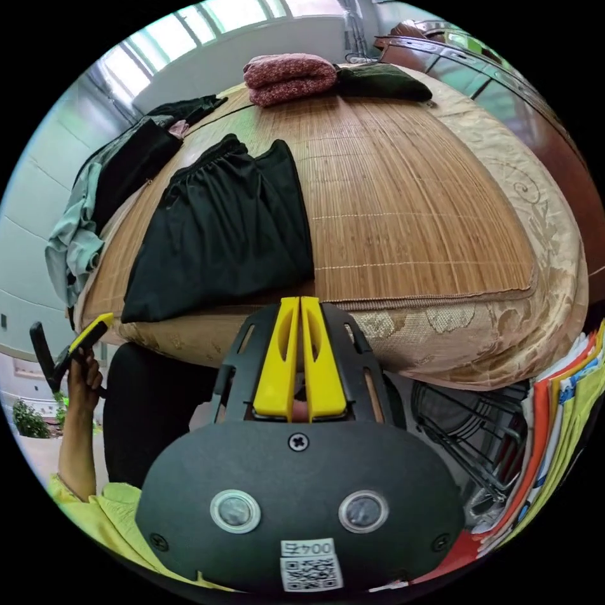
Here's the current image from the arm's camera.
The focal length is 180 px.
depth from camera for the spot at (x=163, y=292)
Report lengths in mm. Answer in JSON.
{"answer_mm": 239}
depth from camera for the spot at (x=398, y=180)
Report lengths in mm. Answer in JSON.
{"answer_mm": 211}
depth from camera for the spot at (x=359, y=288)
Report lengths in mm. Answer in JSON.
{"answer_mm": 187}
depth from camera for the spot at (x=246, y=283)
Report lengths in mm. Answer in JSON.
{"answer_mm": 207}
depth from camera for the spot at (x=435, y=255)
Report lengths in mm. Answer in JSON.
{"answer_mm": 174}
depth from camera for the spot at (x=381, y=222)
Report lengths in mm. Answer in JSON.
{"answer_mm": 200}
